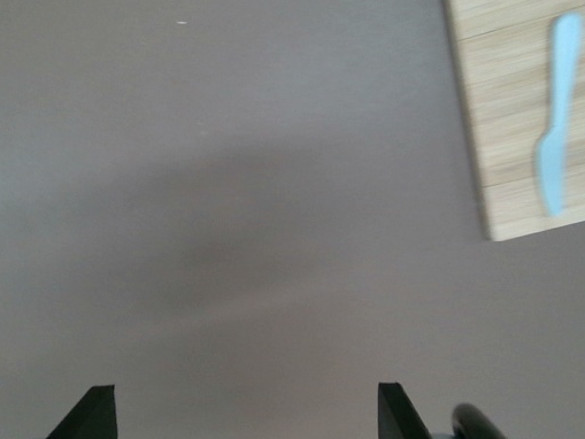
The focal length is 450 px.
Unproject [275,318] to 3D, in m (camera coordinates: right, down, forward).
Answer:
(-0.018, 0.102, 0.456)

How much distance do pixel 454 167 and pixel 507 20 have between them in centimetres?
12.9

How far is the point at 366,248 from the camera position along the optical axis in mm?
439

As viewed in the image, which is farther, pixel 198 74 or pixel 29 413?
pixel 29 413

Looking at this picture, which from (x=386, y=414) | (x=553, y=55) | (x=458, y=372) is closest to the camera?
(x=386, y=414)

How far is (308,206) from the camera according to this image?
0.430 metres

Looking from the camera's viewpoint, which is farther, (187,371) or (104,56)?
(187,371)

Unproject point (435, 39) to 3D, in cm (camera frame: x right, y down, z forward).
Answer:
(12.5, -15.8, 39.6)

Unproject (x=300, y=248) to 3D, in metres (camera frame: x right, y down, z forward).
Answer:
(0.008, 0.029, 0.439)

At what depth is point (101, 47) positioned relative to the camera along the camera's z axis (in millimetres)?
399

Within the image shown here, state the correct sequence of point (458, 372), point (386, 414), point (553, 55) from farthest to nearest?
point (458, 372) → point (553, 55) → point (386, 414)

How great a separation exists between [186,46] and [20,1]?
0.507 feet

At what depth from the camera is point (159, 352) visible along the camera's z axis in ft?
1.529

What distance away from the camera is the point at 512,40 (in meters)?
0.385

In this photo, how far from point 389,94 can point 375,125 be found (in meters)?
0.030

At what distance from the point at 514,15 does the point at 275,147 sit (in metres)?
0.230

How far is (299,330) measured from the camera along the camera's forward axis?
18.05 inches

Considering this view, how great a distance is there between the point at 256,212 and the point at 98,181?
15.7 centimetres

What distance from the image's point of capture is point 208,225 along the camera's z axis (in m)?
0.435

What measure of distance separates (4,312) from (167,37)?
1.091 feet

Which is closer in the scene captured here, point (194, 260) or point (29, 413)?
point (194, 260)

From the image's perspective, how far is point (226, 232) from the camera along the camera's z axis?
0.436m

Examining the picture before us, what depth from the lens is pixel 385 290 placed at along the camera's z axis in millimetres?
448
